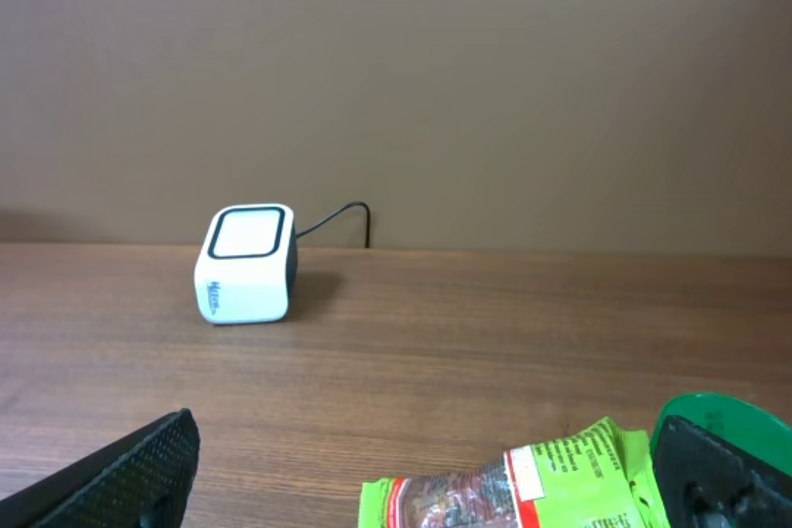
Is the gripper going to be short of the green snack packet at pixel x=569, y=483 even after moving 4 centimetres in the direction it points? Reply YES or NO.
YES
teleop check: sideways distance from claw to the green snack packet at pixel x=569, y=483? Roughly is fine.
3 inches right
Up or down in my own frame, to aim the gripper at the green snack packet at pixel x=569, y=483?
down
